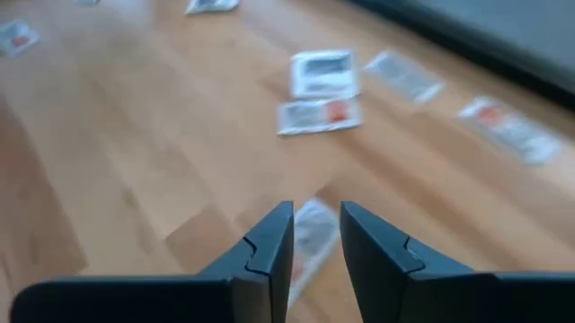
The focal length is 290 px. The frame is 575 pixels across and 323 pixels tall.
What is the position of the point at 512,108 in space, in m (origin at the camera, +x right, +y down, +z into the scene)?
(0.171, -0.042, 0.221)

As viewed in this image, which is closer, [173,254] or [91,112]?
[173,254]

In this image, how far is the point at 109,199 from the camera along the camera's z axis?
0.206 metres

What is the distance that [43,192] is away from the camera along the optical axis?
0.699 ft

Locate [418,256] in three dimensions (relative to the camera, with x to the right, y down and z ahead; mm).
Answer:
(29, 21, 64)

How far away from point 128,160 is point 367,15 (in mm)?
261

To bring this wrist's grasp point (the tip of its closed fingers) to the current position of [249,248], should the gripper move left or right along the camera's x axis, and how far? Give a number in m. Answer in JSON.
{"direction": "left", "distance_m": 0.020}

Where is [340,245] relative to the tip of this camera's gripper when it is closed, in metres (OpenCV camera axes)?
(0.021, 0.032, 0.070)

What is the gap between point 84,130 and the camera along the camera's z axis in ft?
0.796

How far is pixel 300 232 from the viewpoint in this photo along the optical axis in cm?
18.5

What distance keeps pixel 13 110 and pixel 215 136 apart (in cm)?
19.5

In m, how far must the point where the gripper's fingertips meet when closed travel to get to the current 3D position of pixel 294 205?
0.087

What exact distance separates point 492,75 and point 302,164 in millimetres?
177

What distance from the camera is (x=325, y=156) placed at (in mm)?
213

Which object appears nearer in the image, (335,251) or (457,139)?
(335,251)

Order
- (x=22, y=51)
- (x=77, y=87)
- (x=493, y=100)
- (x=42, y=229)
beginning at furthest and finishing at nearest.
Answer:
1. (x=22, y=51)
2. (x=77, y=87)
3. (x=493, y=100)
4. (x=42, y=229)

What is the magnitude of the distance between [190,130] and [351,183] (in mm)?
134

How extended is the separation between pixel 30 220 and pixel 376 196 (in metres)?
0.240

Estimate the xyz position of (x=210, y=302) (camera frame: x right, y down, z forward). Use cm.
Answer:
(-1.0, 1.7, 3.6)

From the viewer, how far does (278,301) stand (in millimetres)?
71

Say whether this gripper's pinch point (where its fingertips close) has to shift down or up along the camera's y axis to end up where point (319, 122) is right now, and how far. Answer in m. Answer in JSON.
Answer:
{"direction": "up", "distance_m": 0.050}

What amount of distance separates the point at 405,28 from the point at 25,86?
0.369m

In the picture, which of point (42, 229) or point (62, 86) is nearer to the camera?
point (42, 229)

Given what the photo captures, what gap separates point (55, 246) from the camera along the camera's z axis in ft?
0.625

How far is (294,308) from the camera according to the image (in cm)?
16.3

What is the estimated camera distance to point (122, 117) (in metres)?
0.248

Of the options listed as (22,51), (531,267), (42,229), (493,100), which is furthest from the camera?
(22,51)
